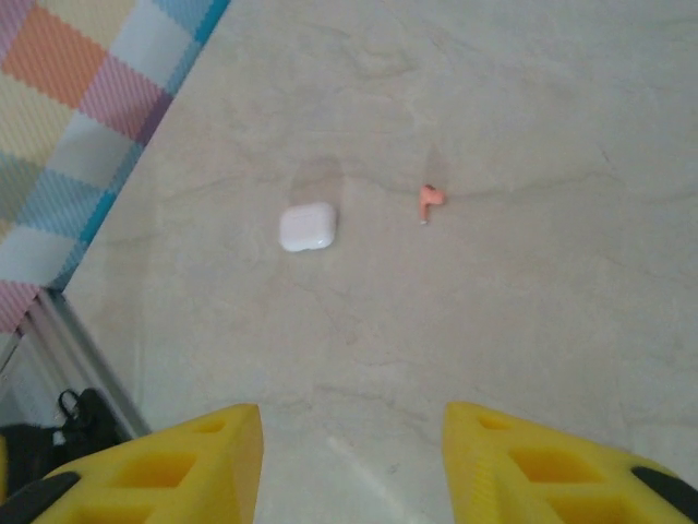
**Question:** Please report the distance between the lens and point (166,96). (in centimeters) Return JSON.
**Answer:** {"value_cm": 63.6}

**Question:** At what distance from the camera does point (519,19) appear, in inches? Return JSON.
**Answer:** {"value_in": 14.4}

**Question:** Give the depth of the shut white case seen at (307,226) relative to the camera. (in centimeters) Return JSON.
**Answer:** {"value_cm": 40.1}

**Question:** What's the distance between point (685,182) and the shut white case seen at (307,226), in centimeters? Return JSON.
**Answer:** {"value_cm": 28.8}

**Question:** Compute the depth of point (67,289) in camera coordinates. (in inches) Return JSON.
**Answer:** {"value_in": 23.9}

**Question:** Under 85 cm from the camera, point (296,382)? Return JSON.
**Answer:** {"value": true}

